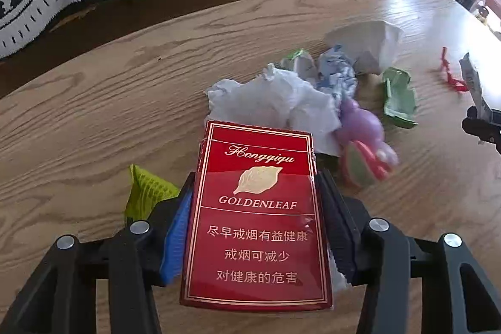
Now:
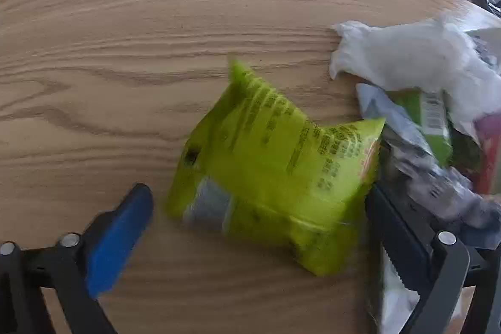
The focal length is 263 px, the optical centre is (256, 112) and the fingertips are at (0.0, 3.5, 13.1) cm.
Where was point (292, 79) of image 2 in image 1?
[182, 149]
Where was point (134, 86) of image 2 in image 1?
[89, 185]
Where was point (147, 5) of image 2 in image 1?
[77, 119]
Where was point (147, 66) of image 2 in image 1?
[91, 169]
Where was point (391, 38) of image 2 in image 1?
[238, 99]
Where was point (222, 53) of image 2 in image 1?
[131, 146]
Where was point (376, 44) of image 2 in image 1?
[230, 106]
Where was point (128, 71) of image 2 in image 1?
[82, 177]
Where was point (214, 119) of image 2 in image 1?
[132, 203]
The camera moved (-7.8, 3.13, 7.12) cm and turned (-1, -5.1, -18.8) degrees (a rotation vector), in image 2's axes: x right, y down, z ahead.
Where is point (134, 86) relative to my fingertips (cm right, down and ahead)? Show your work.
Same point in image 1: (89, 185)
Lens distortion: too large to triangulate
Depth by eye ~ 14.9 cm
Right of the camera ~ -7.5 cm
Down from the camera ~ -1.6 cm
From the fingertips = (right, down, depth) - fingertips = (-7.5, -1.6, 14.9) - (0.0, 3.5, 13.1) = (-7.5, -5.1, 1.8) cm
Between the fingers? no
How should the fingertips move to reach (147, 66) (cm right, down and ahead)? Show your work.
Same point in image 1: (91, 169)
Lens distortion: too large to triangulate
Depth by eye ~ 15.7 cm
Right of the camera ~ -7.0 cm
Down from the camera ~ -3.0 cm
From the fingertips = (right, down, depth) - fingertips = (-7.0, -3.0, 15.7) - (0.0, 3.5, 13.1) = (-7.0, -6.5, 2.6) cm
Between the fingers? no
